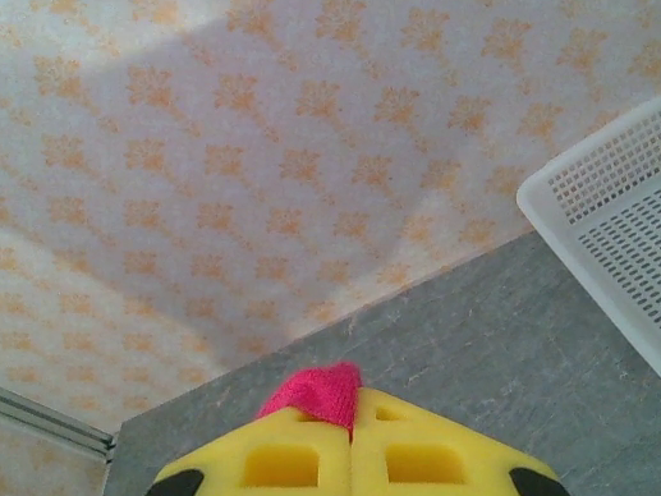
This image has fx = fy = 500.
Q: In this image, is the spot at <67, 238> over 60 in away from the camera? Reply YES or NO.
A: NO
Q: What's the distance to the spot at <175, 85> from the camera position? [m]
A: 0.555 m
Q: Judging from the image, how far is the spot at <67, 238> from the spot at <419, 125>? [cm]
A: 49.7 cm
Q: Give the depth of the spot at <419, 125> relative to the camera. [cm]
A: 60.8 cm
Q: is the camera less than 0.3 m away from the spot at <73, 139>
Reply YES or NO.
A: NO
